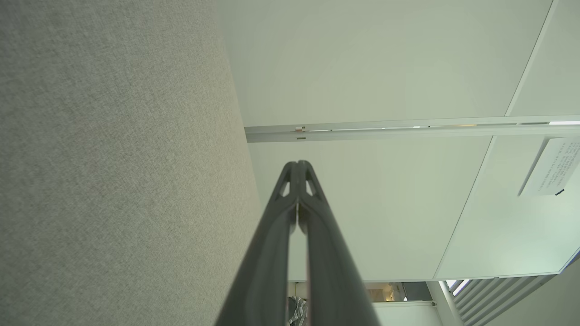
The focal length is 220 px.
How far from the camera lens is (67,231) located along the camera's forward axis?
13.3 centimetres

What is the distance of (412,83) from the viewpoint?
71.2 cm

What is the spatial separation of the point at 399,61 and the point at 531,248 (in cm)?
121.1

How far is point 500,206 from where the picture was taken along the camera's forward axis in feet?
3.024

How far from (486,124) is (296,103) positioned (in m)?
0.682

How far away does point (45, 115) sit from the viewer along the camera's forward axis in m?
0.119

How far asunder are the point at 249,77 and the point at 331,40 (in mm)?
285

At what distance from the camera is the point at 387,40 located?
0.652 metres

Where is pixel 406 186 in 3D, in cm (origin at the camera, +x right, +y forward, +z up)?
(49.0, 91.4, -13.1)

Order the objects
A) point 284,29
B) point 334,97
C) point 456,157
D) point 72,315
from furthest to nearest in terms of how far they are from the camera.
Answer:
point 456,157 → point 334,97 → point 284,29 → point 72,315

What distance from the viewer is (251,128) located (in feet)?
2.740

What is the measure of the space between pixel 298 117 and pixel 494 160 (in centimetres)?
77.7

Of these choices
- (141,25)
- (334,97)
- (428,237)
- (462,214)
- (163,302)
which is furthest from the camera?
(428,237)

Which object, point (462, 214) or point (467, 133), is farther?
point (462, 214)

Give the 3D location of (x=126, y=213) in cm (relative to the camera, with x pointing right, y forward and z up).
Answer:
(-13.2, 17.5, -4.7)

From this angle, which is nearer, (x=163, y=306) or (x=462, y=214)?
(x=163, y=306)

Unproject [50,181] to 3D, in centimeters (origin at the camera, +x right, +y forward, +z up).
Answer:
(-14.2, 12.3, -1.5)

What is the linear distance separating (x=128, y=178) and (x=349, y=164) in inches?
31.61

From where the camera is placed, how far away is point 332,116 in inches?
31.18

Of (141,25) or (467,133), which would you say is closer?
(141,25)

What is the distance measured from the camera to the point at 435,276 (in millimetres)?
1185

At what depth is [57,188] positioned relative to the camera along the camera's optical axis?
0.127 meters

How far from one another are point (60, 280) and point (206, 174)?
176mm
